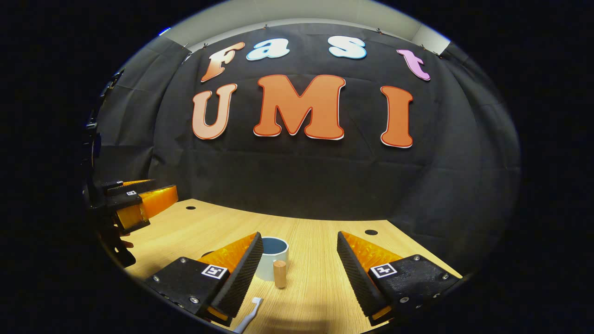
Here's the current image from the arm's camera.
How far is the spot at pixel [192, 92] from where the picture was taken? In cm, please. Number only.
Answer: 65.5
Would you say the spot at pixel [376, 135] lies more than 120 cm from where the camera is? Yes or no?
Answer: No
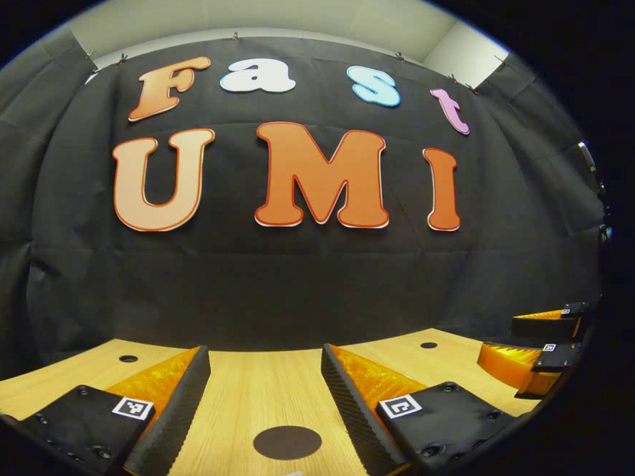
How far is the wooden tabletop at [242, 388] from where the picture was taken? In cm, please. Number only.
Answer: 35.4
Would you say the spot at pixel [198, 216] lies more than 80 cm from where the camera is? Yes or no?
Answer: No
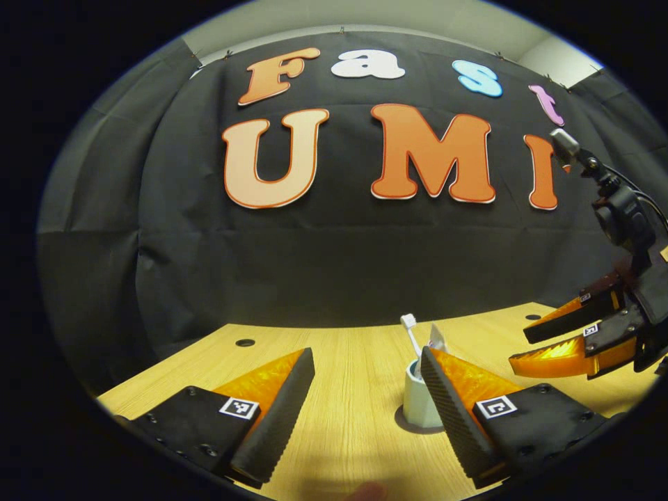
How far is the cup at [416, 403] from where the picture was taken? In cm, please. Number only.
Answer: 19.1
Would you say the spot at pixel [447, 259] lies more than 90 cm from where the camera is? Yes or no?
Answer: No
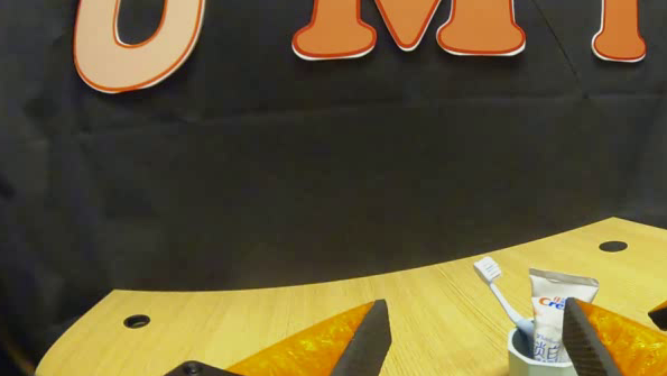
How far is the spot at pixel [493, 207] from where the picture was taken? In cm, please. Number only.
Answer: 58.5
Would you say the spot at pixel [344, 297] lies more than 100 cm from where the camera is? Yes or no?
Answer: No
